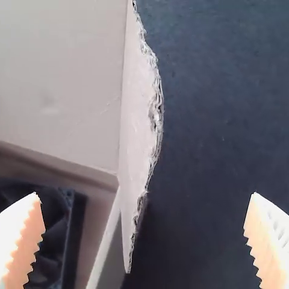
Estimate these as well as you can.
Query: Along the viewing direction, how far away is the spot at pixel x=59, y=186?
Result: Around 29.3cm.
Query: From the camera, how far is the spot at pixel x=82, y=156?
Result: Around 20.7cm.
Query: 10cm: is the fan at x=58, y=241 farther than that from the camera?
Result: Yes.
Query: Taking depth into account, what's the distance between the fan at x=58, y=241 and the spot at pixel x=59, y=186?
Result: Around 5.6cm.
